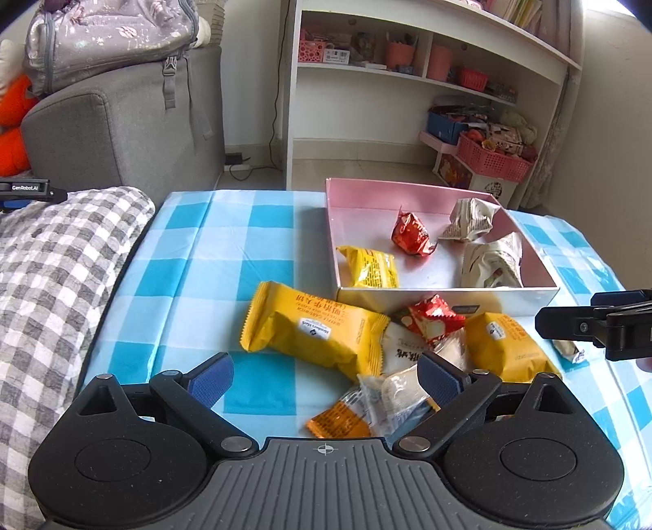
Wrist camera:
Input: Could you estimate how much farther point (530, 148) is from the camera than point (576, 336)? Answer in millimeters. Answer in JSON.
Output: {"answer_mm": 801}
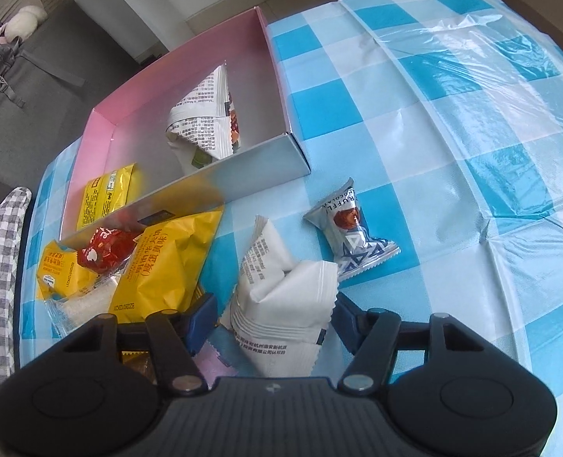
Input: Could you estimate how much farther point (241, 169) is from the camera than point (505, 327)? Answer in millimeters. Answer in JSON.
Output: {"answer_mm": 61}
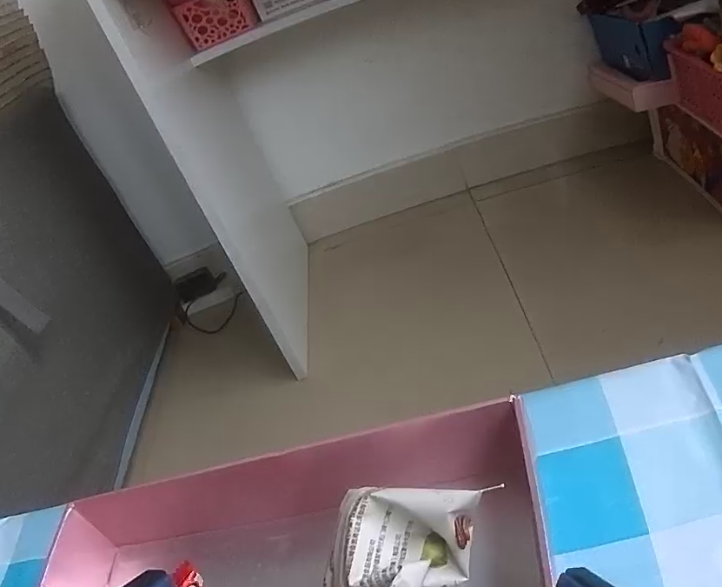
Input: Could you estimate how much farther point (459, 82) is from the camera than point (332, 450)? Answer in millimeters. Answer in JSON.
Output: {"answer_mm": 841}
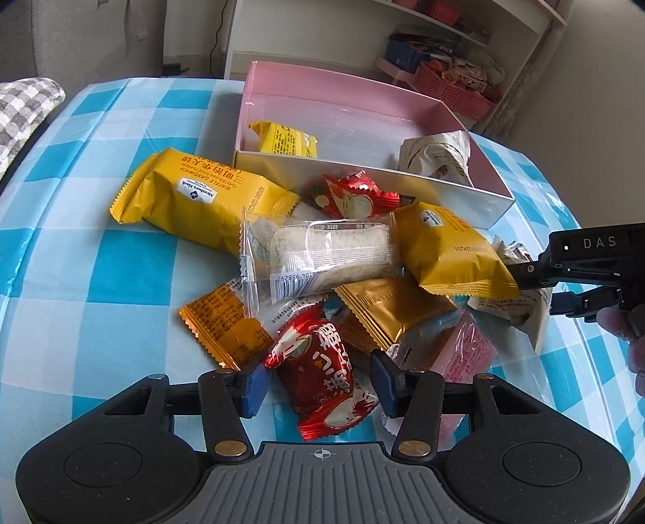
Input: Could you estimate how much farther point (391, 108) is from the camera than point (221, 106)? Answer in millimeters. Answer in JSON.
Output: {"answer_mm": 73}
